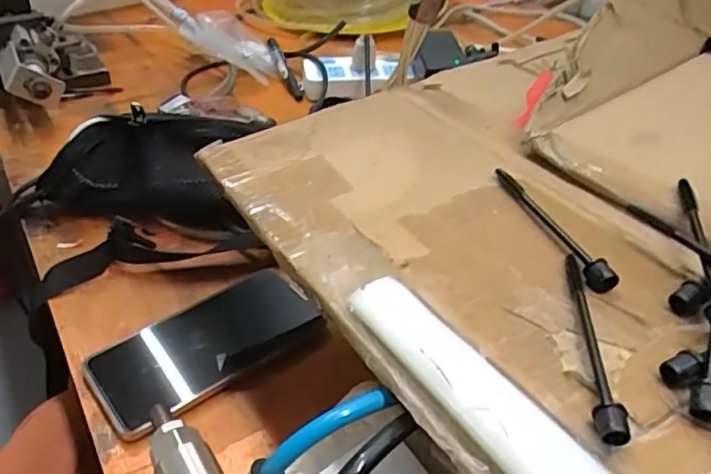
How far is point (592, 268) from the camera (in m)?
0.29
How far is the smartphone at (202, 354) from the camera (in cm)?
42.2
